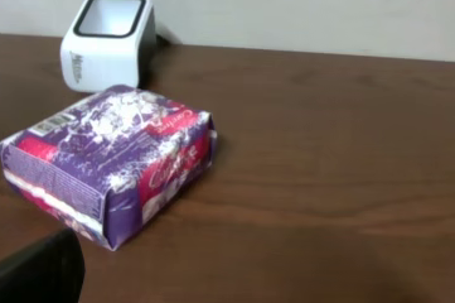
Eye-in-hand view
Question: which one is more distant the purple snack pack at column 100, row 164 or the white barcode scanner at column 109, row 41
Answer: It's the white barcode scanner.

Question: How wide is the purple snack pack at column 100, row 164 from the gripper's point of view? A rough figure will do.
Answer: I'd estimate 12 centimetres.

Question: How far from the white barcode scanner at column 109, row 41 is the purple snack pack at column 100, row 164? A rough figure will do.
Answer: Roughly 22 centimetres.

